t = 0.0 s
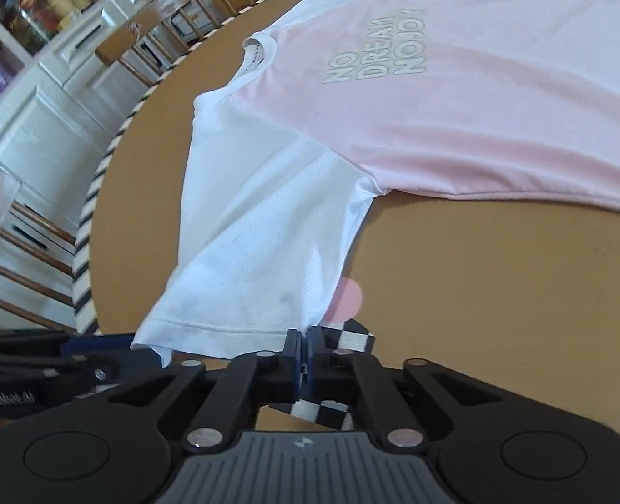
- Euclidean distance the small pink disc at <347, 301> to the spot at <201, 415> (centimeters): 13.8
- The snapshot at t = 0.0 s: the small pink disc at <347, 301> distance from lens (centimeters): 19.1
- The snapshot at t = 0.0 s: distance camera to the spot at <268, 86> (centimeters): 32.7
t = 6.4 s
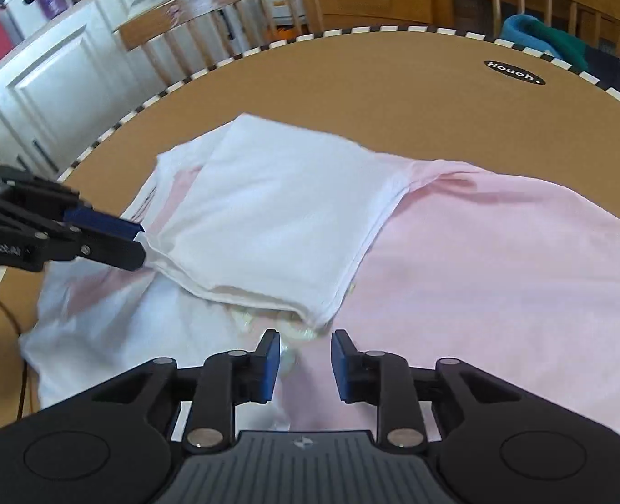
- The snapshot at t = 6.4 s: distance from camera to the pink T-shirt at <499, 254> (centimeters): 19.4
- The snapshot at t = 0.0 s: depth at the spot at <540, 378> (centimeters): 12.9
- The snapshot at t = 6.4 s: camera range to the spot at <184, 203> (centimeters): 28.1
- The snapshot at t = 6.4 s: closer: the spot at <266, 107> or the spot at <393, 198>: spot at <393, 198>
